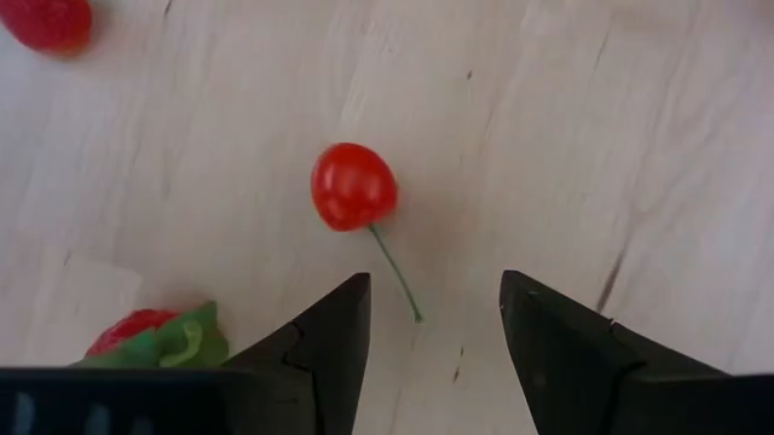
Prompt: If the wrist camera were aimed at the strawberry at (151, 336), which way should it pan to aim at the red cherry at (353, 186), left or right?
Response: Right.

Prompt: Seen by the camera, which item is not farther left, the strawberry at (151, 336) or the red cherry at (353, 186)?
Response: The red cherry.

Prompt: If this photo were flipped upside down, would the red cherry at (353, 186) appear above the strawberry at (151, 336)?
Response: No.

